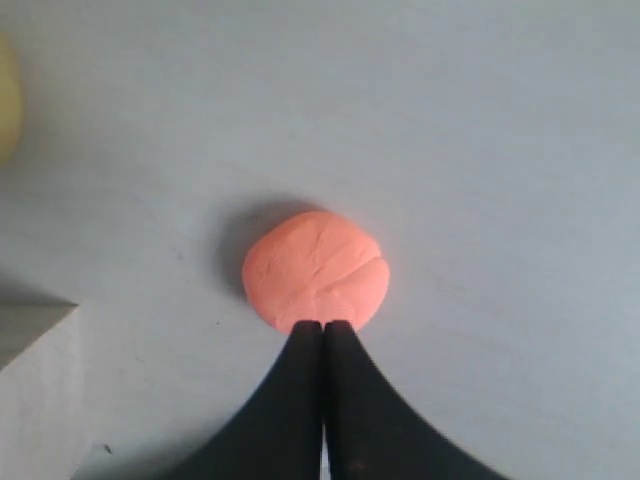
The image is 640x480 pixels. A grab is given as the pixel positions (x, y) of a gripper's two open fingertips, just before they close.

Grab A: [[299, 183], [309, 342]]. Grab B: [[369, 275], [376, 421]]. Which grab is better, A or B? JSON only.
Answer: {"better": "A", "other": "finger_hits_object"}

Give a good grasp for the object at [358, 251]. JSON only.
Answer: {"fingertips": [[311, 181], [317, 337]]}

